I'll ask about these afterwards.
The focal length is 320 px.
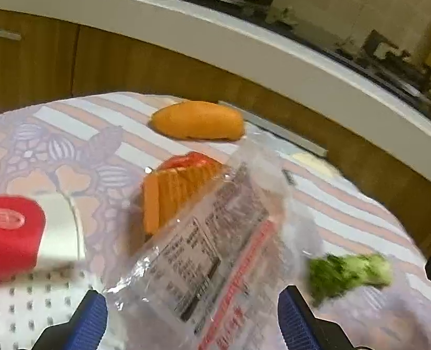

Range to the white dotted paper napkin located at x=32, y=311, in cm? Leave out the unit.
13.7

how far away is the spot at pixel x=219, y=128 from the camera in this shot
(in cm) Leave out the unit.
31.3

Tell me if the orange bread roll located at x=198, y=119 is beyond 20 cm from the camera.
Yes

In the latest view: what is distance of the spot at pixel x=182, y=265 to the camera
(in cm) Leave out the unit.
14.3

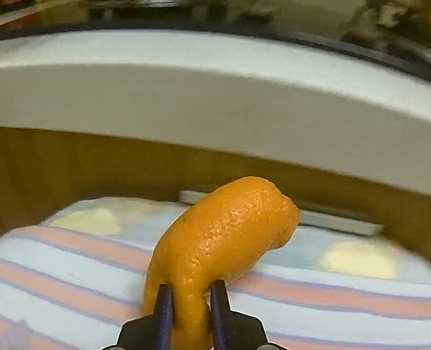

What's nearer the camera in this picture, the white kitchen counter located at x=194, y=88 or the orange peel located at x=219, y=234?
orange peel

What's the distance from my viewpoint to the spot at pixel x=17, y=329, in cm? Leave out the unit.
13.7

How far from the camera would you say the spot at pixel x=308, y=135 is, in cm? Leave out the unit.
17.8

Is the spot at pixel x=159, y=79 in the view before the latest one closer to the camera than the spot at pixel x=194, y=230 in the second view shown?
No

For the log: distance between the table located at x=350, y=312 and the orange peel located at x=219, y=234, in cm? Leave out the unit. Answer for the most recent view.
11.0

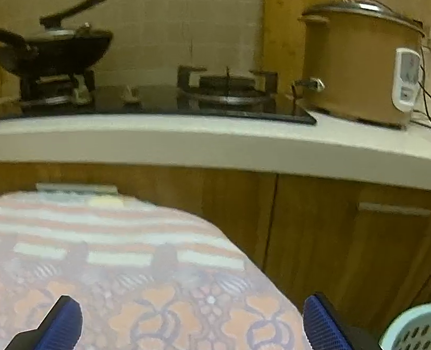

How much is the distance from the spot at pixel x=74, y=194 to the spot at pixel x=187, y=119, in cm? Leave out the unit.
20.4

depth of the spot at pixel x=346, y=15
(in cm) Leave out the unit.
51.3

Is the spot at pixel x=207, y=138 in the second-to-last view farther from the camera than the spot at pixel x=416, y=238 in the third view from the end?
No

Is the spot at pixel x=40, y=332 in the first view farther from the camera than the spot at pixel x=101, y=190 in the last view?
No

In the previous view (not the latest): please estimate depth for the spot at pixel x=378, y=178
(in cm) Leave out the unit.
18.5

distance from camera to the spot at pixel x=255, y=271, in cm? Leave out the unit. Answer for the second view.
18.3

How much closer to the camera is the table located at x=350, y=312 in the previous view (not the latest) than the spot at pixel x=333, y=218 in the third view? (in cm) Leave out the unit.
30.4

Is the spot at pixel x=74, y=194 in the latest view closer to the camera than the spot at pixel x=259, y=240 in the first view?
No

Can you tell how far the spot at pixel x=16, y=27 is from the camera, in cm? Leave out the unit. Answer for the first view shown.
40.5

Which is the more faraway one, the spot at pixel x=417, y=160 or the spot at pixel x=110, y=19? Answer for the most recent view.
spot at pixel x=110, y=19

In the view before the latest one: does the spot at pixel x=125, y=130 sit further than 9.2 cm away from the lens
Yes

